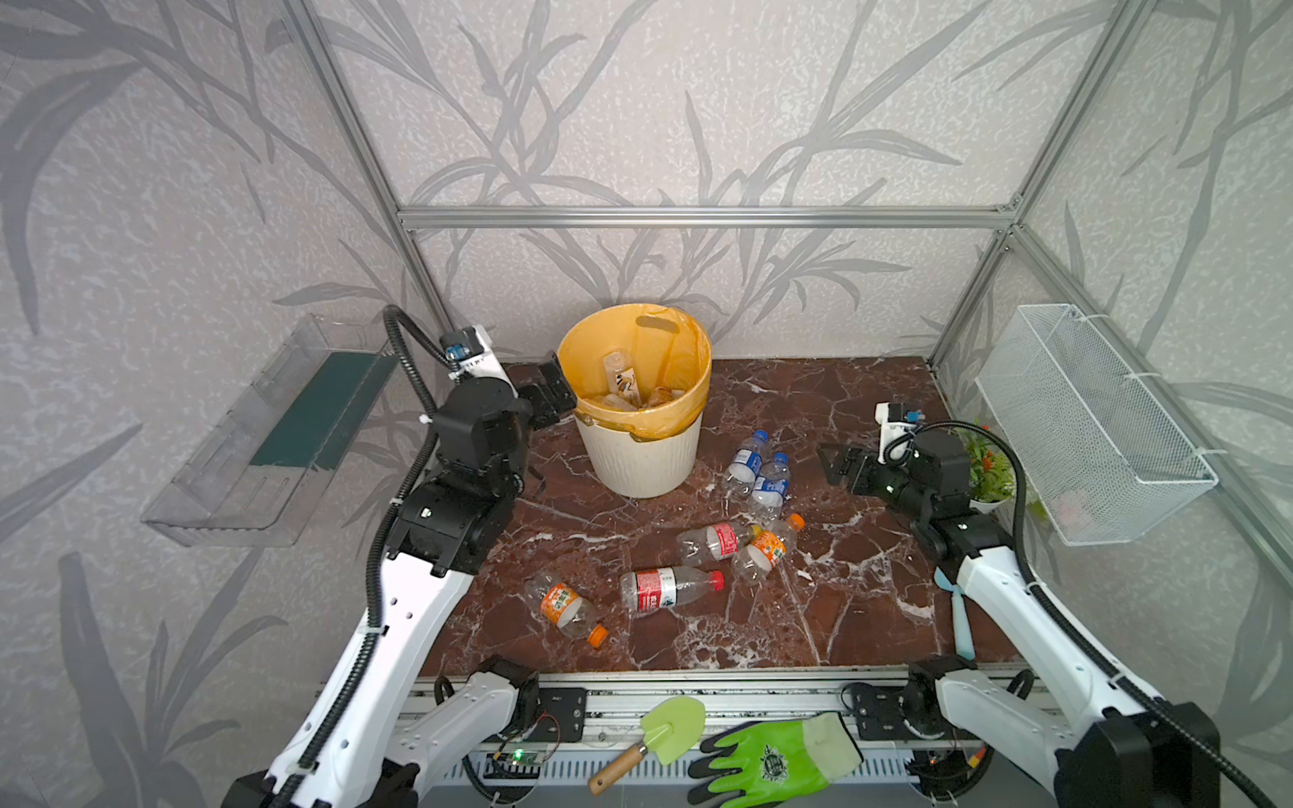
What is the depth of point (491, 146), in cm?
87.6
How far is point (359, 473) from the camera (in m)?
0.890
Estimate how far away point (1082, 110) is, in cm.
80.5
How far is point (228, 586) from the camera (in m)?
0.630
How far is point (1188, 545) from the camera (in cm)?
66.5
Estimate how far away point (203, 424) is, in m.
0.596
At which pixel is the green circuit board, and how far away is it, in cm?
(514, 758), 71.9 cm
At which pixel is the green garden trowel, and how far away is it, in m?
(669, 727), 0.732 m
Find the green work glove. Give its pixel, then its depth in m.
(757, 763), 0.697 m
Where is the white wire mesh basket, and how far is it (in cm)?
(1118, 476), 61.9 cm
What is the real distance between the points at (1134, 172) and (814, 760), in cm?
98.0
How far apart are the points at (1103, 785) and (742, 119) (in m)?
0.941
